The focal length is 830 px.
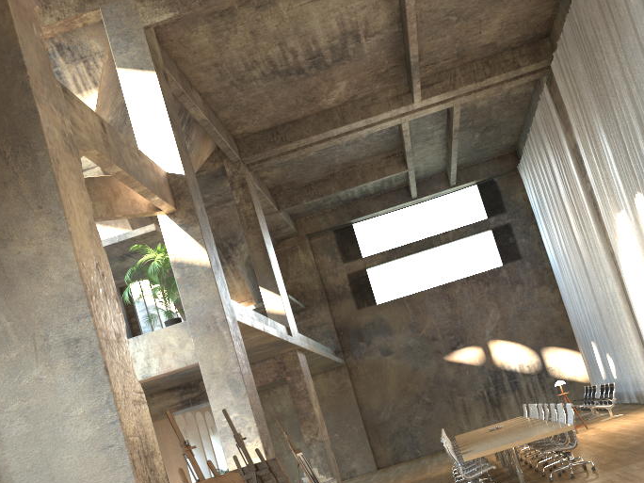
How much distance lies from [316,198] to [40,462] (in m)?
20.8

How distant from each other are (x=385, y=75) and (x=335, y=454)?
14.0 m

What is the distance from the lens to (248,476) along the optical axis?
7767 mm

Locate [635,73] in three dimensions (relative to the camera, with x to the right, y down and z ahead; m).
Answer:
(5.53, -2.95, 14.77)

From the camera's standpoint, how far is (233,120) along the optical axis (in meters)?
20.2

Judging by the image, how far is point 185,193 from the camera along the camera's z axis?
13442 millimetres

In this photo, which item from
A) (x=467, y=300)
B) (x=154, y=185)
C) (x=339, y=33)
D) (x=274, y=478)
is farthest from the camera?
(x=467, y=300)

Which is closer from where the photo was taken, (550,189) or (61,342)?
(61,342)

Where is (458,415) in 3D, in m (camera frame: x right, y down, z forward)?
(4.80, 6.09, 28.35)

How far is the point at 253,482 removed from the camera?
7.69 m

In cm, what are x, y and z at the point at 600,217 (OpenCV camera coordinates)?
(697, -59, 2059)

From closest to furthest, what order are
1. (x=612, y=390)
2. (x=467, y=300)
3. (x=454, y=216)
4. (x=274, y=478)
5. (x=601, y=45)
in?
(x=274, y=478), (x=601, y=45), (x=612, y=390), (x=467, y=300), (x=454, y=216)

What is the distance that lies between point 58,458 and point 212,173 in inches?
630

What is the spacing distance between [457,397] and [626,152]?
1406 cm

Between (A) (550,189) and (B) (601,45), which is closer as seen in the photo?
(B) (601,45)

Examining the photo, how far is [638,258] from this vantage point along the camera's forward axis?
57.8ft

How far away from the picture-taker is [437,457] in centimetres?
2544

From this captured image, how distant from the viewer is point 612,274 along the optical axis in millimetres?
20357

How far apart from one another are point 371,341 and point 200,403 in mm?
10317

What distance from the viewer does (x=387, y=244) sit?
5894cm

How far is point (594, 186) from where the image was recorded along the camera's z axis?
19.7 m

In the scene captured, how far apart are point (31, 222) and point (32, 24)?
68.0 inches

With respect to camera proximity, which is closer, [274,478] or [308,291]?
[274,478]
